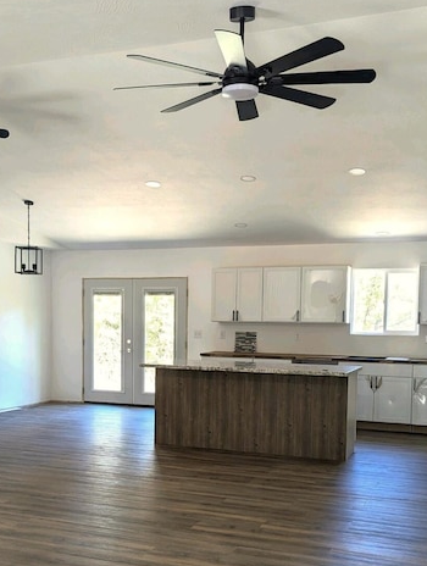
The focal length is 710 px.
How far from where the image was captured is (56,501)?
17.0 feet

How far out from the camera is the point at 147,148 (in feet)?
25.0

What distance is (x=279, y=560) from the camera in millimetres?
4016

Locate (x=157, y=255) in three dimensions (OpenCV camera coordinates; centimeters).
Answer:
(-88, -42, 1120)

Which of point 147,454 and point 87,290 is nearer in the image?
point 147,454

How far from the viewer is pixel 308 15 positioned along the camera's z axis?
476cm

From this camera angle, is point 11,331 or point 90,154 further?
point 11,331

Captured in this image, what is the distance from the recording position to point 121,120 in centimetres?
705

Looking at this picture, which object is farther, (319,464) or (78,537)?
(319,464)

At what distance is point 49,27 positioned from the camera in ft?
15.6

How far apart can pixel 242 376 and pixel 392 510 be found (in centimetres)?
262

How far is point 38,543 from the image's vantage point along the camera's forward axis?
165 inches

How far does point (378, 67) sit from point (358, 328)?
482cm

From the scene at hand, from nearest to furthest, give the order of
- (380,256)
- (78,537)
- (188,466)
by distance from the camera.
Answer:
(78,537) → (188,466) → (380,256)

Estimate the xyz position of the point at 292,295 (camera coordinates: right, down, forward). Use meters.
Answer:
(1.09, 0.19, 9.97)

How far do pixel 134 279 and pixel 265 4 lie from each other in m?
7.13

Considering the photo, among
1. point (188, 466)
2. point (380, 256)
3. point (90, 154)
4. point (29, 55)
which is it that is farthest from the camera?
point (380, 256)

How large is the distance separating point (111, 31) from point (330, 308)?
5781 millimetres

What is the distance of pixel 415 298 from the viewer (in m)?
9.84

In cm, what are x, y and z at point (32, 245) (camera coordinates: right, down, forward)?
(-281, -57, 1094)

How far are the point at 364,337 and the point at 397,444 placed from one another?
2072 mm

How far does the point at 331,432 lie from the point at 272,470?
2.94 feet

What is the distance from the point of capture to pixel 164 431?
7846 mm
